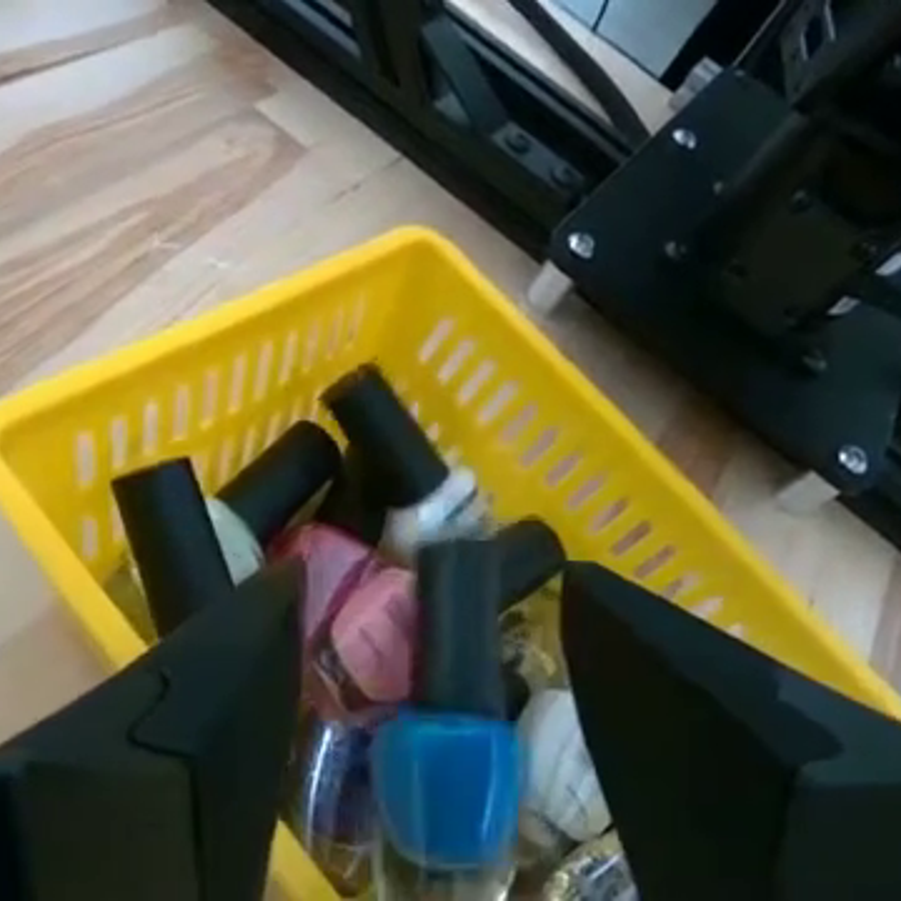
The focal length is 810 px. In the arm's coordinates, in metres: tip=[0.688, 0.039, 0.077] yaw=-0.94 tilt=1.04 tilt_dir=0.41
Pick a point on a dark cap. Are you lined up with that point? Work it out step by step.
Dark cap: at (456, 631)
Going straight down, the gripper lands at: (338, 692)
Error right in the picture: about 0.014 m
Error up in the picture: about 0.005 m
Picture right, in the arm's axes = (cos(yaw), sin(yaw)) = (cos(-0.94), sin(-0.94)) = (0.590, -0.808)
Picture up, in the arm's axes = (-sin(yaw), cos(yaw)) = (0.808, 0.590)
Move = error right * picture right + error up * picture up = 0.014 * (0.590, -0.808) + 0.005 * (0.808, 0.590) = (0.012, -0.008) m
New position = tip + move = (0.688, 0.039) + (0.012, -0.008) = (0.700, 0.031) m
Distance to move = sqrt(0.012^2 + (-0.008)^2) = 0.014 m
Lined up (within 0.02 m)? 0.014 < 0.02, so yes
